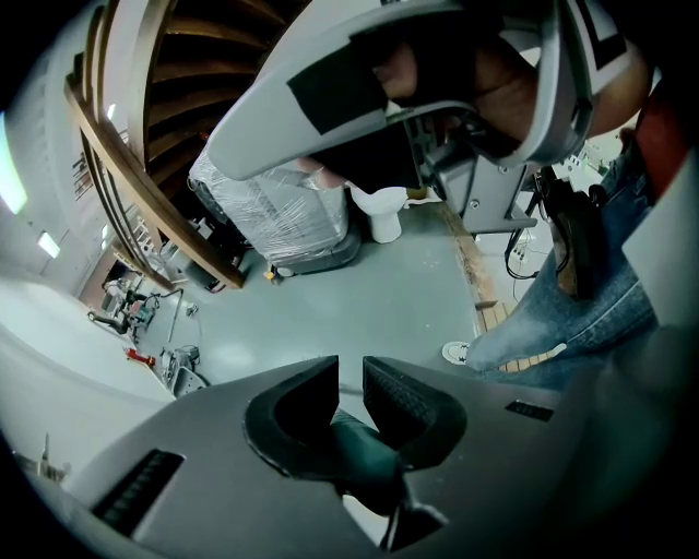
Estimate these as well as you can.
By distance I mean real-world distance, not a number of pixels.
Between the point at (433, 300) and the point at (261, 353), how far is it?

1.409m.

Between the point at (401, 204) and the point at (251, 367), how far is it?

1.770m.

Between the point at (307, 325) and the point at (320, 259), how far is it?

0.550m.

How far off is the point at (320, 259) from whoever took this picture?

1.347m.

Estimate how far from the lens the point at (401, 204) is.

1.147m.

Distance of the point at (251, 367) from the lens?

1.163m.

